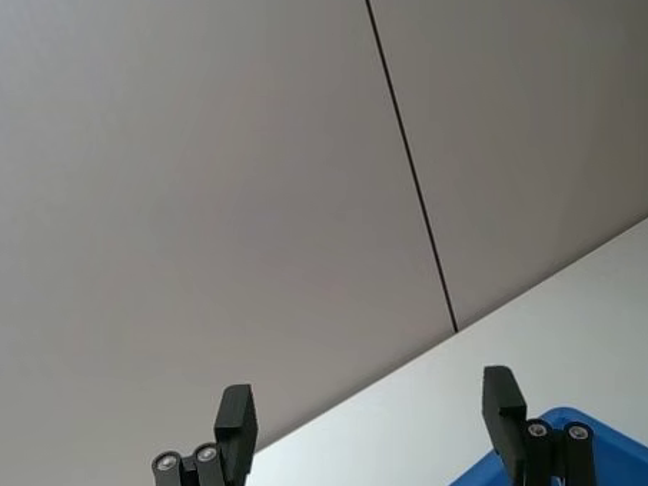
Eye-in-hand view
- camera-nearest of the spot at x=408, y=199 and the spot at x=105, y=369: spot at x=105, y=369
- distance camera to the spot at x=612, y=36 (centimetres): 62.5
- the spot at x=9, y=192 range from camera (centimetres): 41.4
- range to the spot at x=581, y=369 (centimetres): 49.4
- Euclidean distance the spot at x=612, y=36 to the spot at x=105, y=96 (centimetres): 55.6
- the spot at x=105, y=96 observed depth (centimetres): 42.7
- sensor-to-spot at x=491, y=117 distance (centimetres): 58.1
